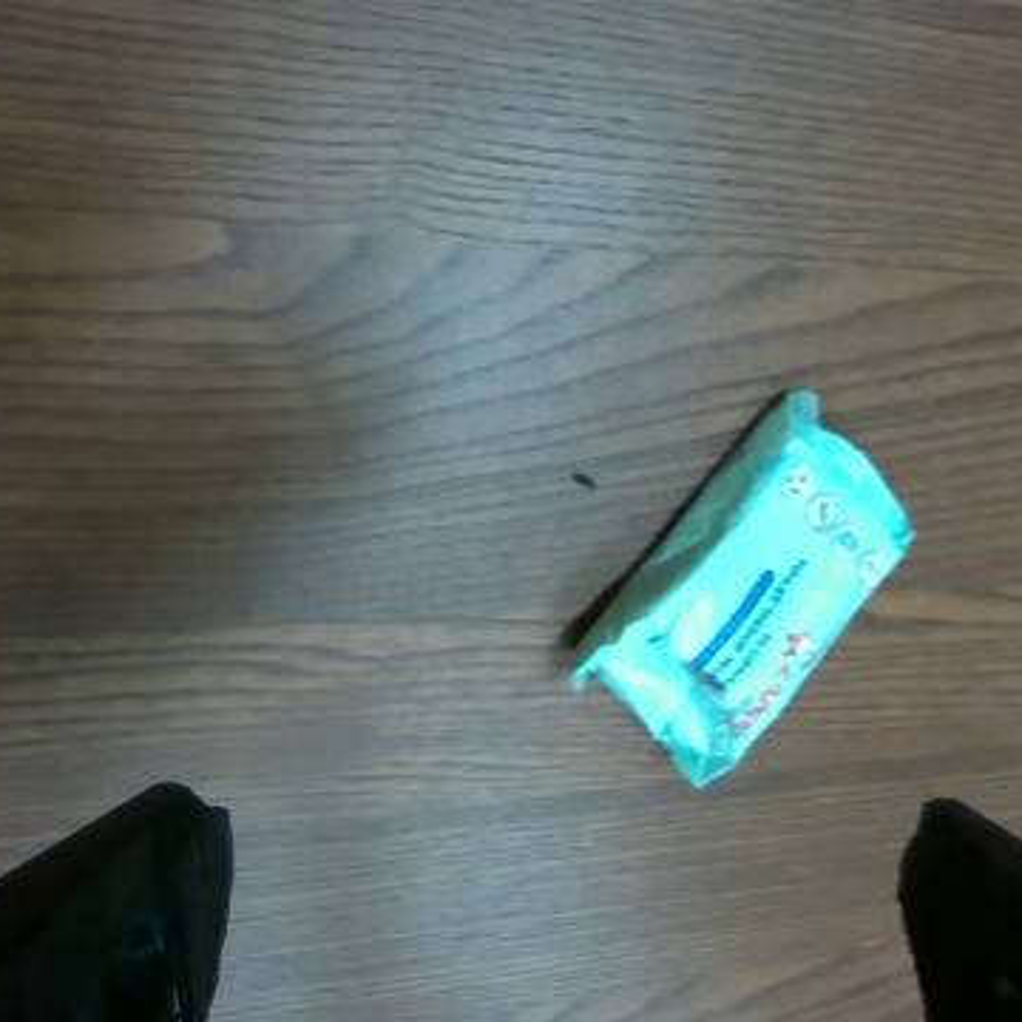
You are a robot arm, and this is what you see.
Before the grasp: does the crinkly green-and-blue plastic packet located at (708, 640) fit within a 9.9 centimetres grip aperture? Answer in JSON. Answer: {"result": true}
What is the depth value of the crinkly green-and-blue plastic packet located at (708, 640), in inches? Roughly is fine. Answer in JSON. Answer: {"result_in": 12}
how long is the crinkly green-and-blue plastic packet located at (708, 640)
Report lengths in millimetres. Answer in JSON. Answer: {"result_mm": 119}
